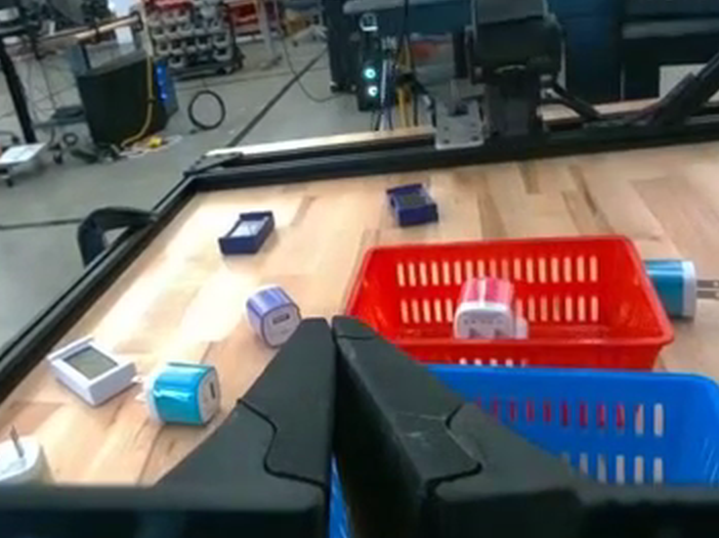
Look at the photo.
- Is the small clock near (93, 373) at a smaller or larger distance from the camera than the blue tray near (640, 426)? Say closer or farther.
- Farther
- Quick check: is the small clock near (93, 373) narrow enough for fingers that open to 7 cm? (Y/N)
- Y
- Which side of the image would the small clock near (93, 373) move toward on its way to the blue tray near (640, 426), the left or the right?
- Right
